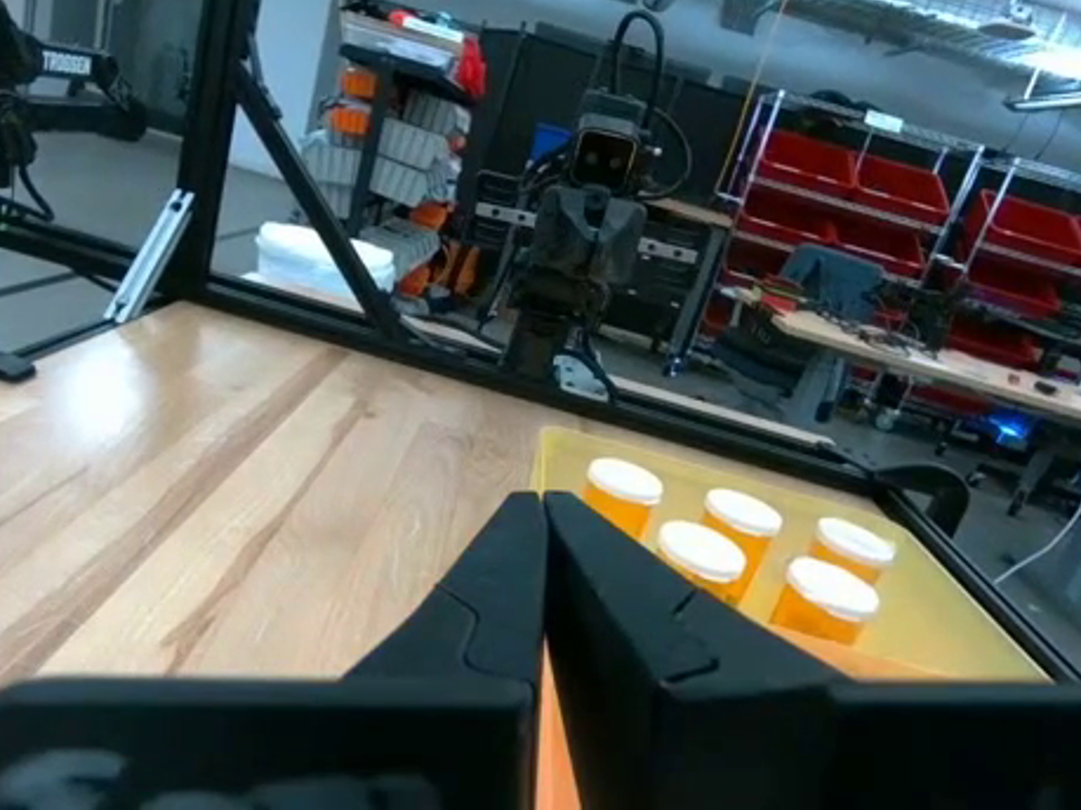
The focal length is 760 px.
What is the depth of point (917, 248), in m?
3.73
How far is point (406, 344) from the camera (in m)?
0.76
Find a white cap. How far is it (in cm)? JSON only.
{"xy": [703, 552], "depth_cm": 39.3}
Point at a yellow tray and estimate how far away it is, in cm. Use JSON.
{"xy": [933, 632], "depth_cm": 43.9}
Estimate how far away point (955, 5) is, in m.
4.15
